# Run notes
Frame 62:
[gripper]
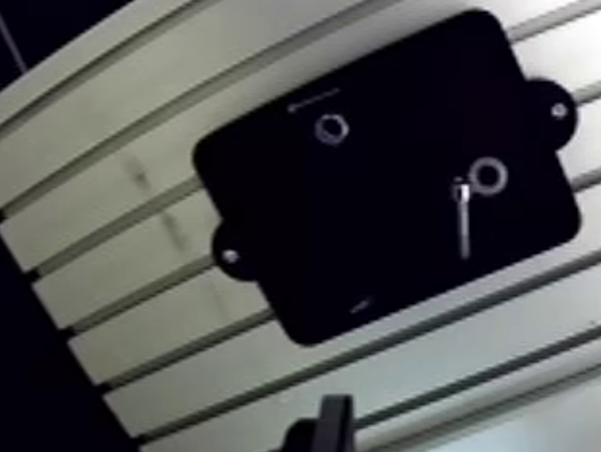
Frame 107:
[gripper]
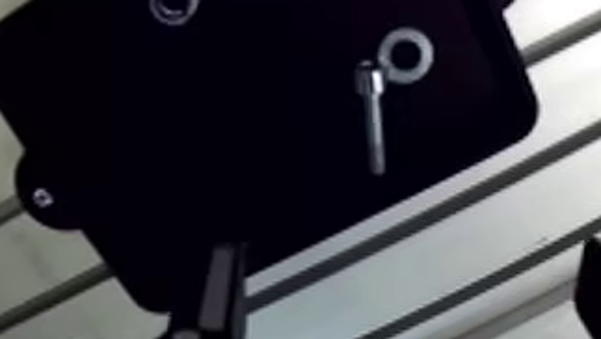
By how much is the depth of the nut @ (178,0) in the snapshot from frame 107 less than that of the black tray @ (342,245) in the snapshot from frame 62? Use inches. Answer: 7.2 inches
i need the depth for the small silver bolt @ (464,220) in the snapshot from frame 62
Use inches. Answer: 17.5 inches
